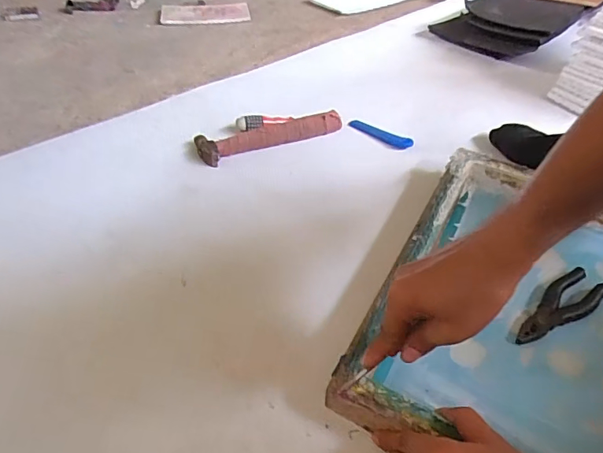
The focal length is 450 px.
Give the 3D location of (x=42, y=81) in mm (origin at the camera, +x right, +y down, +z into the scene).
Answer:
(-567, -318, 997)

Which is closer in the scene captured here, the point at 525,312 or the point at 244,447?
the point at 244,447

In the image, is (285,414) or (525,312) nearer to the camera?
(285,414)

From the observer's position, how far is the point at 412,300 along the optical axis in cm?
36.0

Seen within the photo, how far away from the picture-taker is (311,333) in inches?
20.46

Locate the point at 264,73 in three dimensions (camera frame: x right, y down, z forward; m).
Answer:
(-0.080, -0.325, 0.964)

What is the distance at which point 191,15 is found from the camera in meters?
1.28

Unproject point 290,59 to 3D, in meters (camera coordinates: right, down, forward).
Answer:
(-0.024, -0.377, 1.023)

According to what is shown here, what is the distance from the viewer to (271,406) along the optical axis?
44.5cm

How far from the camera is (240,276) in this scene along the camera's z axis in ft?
1.89

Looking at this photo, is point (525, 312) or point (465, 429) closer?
point (465, 429)

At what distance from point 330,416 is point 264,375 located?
0.08 m

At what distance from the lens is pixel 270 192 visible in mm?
715

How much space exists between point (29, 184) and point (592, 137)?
2.381 ft

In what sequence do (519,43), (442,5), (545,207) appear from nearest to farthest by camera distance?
(545,207) < (519,43) < (442,5)

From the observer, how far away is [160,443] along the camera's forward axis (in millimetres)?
407

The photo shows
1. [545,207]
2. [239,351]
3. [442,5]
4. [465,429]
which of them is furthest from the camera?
[442,5]

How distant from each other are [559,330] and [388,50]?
0.79m

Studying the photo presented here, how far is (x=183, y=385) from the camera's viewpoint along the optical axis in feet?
1.49

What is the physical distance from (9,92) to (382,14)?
1023 millimetres

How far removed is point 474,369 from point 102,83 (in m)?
0.95

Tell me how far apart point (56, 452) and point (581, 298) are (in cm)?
56.7

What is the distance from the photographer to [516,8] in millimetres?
1127
